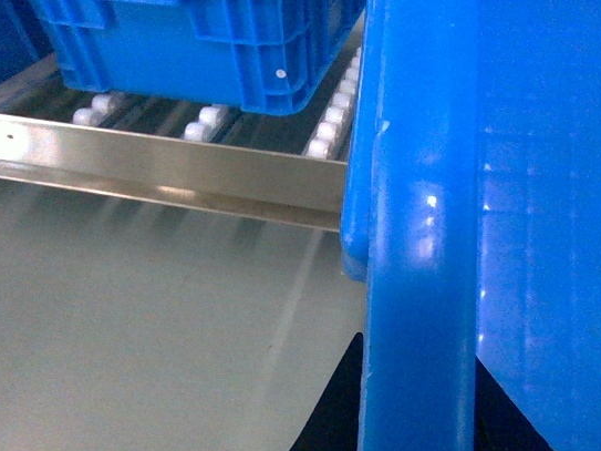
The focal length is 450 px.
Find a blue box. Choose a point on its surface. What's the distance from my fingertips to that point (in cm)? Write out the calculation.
Where the fingertips would meet: pixel (401, 350), depth ≈ 10.0 cm
Blue box: pixel (247, 40), depth ≈ 46.8 cm
Forward = object depth - fingertip depth = 46.8 - 10.0 = 36.8 cm
Right of the fingertips ≈ -13.0 cm
Down from the fingertips ≈ -24.1 cm
Straight-line distance = √(forward² + right² + down²) = √(36.8² + (-13.0)² + (-24.1)²) = 45.9 cm
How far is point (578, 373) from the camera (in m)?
0.206
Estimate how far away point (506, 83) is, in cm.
23.9
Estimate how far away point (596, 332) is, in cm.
21.2
